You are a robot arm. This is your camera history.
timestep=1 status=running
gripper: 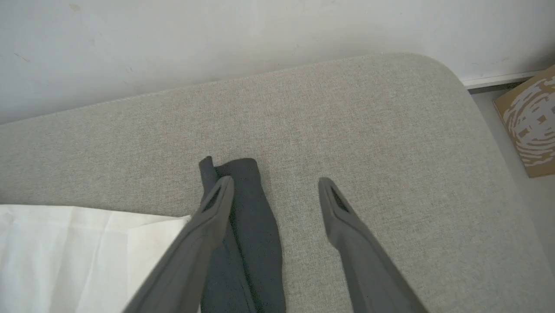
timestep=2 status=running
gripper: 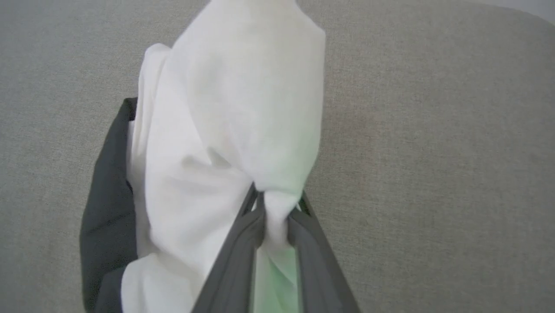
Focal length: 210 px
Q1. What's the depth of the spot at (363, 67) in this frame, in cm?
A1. 20.7 centimeters

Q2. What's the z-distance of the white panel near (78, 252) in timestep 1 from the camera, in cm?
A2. 18.2 centimeters

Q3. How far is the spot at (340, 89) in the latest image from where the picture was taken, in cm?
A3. 19.9 centimeters

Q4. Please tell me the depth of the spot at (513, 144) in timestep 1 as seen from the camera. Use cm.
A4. 56.5 centimeters

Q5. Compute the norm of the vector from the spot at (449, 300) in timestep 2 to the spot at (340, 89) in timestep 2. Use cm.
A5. 18.2 centimeters

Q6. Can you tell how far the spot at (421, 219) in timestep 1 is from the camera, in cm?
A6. 19.2 centimeters

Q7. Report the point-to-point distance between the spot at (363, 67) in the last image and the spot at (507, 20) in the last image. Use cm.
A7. 20.6 centimeters

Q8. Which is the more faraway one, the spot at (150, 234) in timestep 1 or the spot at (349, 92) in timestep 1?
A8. the spot at (349, 92) in timestep 1

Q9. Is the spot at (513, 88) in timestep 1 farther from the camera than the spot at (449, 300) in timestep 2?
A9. yes

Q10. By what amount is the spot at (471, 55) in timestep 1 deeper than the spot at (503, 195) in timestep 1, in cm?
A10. 23.9 centimeters

